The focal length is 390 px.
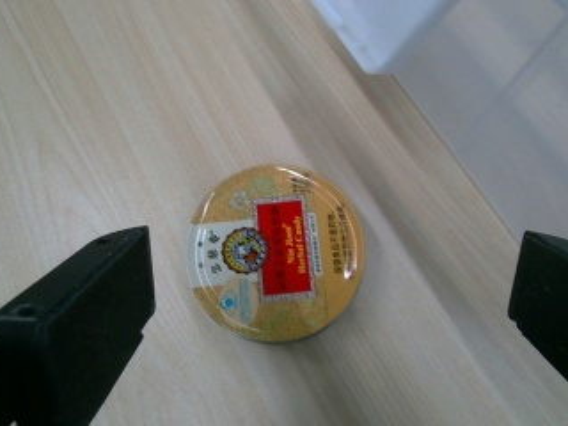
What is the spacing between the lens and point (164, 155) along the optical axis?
18.5 centimetres

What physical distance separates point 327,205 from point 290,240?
2.1 cm

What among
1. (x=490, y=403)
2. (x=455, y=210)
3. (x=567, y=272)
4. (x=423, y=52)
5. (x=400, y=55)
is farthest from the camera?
(x=423, y=52)

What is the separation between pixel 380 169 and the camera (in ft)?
0.593

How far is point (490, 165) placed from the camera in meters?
0.180

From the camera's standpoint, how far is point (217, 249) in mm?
149

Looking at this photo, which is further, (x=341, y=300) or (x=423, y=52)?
(x=423, y=52)

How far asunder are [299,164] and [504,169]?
3.84 inches

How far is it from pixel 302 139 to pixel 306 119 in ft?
0.035

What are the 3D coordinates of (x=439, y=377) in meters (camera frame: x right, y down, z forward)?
(0.064, 0.067, 0.155)

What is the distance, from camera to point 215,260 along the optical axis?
148 mm

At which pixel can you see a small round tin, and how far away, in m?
(276,251), 0.148 m

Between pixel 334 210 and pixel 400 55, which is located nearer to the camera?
pixel 400 55

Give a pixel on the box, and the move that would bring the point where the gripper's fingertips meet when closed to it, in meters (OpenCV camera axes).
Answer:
(536, 114), offset (0.114, -0.057, 0.075)

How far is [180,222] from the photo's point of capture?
176mm

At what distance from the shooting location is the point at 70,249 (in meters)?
0.174

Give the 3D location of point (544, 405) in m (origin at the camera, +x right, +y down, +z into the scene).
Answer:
(0.105, 0.077, 0.151)

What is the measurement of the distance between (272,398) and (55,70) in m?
0.192

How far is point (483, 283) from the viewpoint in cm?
16.5
